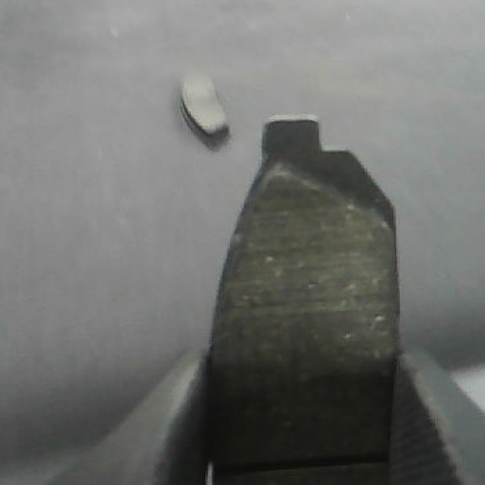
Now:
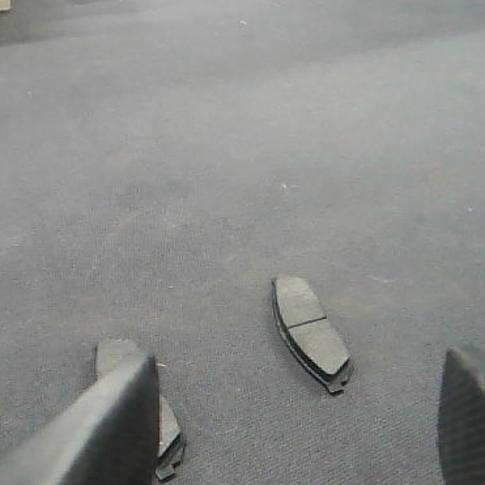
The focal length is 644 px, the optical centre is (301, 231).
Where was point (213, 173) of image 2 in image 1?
[296, 1]
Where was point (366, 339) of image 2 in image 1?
[373, 108]
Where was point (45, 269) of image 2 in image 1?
[160, 36]
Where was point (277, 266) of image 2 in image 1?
[323, 60]
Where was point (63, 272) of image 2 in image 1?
[172, 39]
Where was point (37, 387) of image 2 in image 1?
[143, 91]
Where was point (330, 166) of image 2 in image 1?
[389, 10]
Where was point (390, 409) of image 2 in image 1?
[373, 144]
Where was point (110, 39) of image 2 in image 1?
out of view
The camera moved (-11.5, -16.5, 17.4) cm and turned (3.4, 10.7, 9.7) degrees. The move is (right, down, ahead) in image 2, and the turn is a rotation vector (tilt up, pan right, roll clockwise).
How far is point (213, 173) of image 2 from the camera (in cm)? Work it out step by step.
In image 1: (296, 1)
Lens distortion: small
Corrected for the turn = (296, 1) rotated by (-3.4, -10.7, -9.7) degrees = (140, 52)
Shift in y = 52 − 173 = -121 px
Pixels from centre = 52 − 231 = -179 px
Depth = (focal length × move down − pixels from centre × move ahead) / shift = (644 × (-16.5) − (-179) × 17.4) / (-121) = (-10626 − (-3114.6)) / (-121) = -7511.4 / (-121) = 62.1 cm
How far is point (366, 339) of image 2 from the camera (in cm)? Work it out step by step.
In image 1: (373, 108)
Lens distortion: small
Corrected for the turn = (373, 108) rotated by (-3.4, -10.7, -9.7) degrees = (234, 147)
Shift in y = 147 − 339 = -192 px
Pixels from centre = 147 − 231 = -84 px
Depth = (focal length × move down − pixels from centre × move ahead) / shift = (644 × (-16.5) − (-84) × 17.4) / (-192) = (-10626 − (-1461.6)) / (-192) = -9164.4 / (-192) = 47.7 cm
